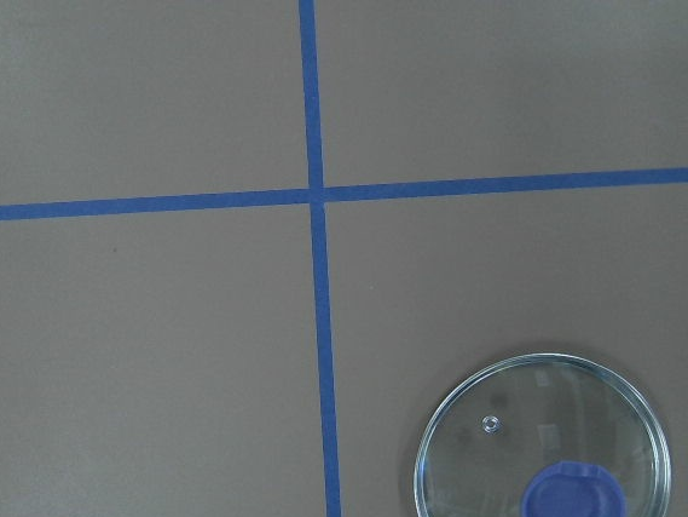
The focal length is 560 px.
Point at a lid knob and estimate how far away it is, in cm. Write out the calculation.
Pixel: (573, 503)
Endpoints: (521, 502), (625, 515)
Size in the image = √((625 − 521)² + (515 − 502)²) = 105 px
Actual size ≈ 6.1 cm
Depth = focal length × actual size ÷ size in the image = 560 × 6.1 ÷ 105 = 32.5 cm
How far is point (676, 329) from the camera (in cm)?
38.1
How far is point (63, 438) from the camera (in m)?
0.391
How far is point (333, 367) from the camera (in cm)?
38.6
